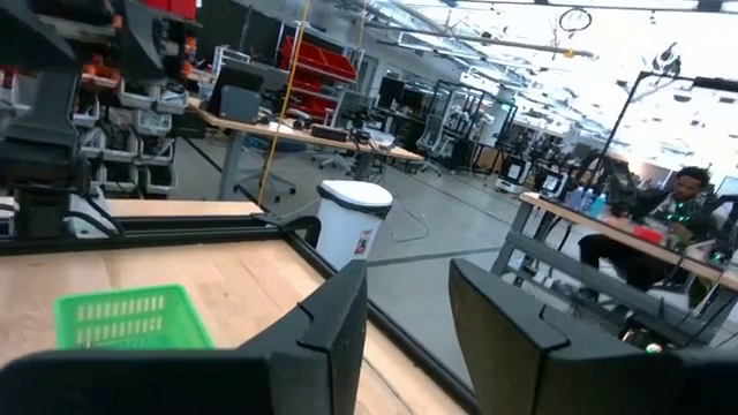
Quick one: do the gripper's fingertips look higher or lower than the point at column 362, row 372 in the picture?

higher

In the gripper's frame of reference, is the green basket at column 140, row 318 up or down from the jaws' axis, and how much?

down by 19.8 cm

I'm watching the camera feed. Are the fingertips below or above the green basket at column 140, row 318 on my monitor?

above

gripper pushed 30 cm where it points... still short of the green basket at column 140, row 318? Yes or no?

no

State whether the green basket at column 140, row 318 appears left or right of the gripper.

left

